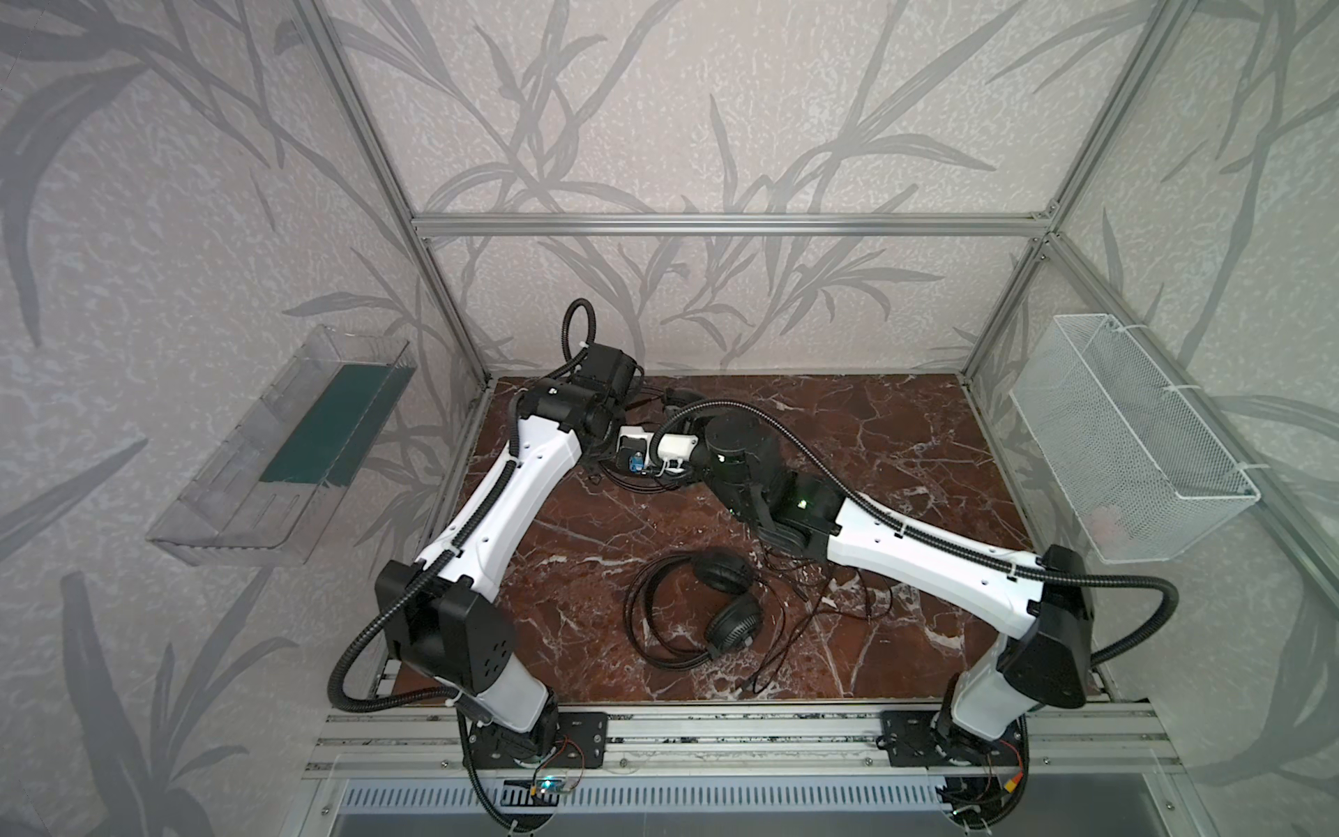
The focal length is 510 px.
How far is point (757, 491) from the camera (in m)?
0.513
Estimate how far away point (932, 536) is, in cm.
47.1
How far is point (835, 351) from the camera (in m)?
1.239
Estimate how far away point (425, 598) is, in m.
0.473
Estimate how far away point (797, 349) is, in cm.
123.3
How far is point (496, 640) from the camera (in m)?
0.460
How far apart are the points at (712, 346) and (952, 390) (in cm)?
57.8
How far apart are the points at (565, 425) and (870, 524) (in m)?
0.321
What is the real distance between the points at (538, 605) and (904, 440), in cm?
80.2
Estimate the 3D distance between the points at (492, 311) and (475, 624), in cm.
86.8
